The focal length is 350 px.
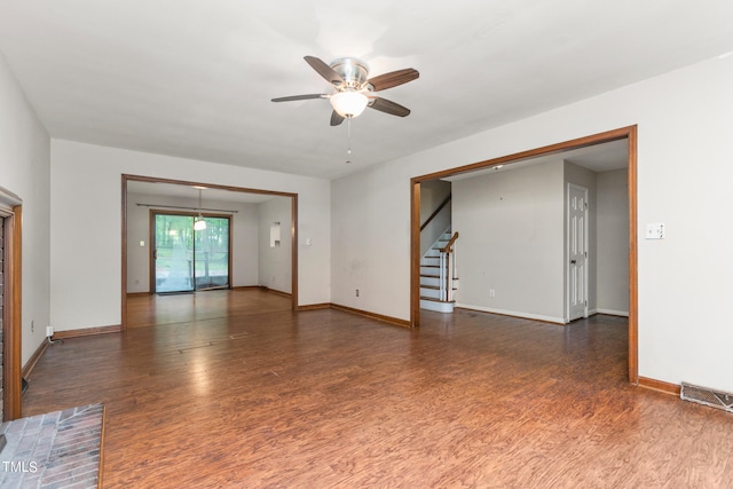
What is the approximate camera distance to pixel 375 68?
8.30ft

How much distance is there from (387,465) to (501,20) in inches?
99.0

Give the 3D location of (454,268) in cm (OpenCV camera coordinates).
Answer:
(162, 45, 657)

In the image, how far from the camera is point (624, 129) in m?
2.89

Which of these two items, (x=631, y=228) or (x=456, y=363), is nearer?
(x=631, y=228)

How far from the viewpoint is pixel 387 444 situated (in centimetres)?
199

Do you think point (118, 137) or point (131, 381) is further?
point (118, 137)

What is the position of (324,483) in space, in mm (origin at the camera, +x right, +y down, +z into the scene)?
(-196, 1120, 1661)

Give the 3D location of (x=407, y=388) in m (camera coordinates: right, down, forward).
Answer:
(0.32, 1.12, 2.77)

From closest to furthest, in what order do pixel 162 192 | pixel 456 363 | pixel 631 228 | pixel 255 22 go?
pixel 255 22 → pixel 631 228 → pixel 456 363 → pixel 162 192

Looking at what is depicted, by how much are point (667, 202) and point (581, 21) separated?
5.03 ft

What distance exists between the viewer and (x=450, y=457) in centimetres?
187

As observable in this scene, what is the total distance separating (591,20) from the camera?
2049mm

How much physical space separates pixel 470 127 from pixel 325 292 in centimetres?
402

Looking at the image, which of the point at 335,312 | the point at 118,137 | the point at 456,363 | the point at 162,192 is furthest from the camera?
the point at 162,192

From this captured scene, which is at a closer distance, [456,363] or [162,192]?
[456,363]

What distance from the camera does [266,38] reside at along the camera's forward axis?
220 centimetres

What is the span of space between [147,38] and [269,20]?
0.82m

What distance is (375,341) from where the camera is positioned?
418cm

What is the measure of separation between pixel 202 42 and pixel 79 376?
2914 mm

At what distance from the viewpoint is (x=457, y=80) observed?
9.11ft

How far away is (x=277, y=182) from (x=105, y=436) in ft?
15.0

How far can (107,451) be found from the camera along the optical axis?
75.4 inches
